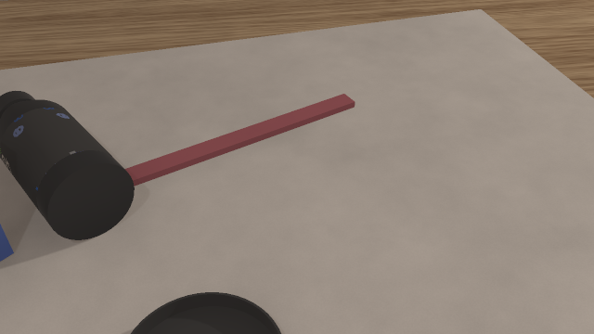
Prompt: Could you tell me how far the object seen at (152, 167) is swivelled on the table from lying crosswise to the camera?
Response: 32 degrees

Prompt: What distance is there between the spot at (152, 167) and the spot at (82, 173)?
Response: 7.3 centimeters

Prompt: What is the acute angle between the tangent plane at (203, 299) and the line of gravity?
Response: 2 degrees

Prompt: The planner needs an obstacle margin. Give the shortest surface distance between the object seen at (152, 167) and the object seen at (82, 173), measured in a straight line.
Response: 1.1 centimeters

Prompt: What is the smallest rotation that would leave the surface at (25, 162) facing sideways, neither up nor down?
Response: 40 degrees

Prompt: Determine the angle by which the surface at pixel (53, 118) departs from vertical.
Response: 72 degrees

